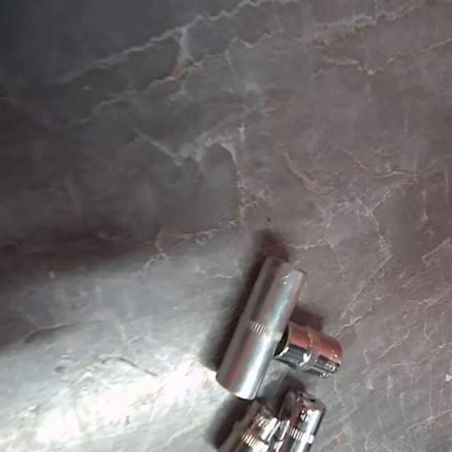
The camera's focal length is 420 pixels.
1. Is the long silver socket @ (x=278, y=283)'s width under 0.03m? (yes/no)
yes
2. Next: overall length of the long silver socket @ (x=278, y=283).
about 0.05m
3. Estimate depth: the long silver socket @ (x=278, y=283).
about 0.15m
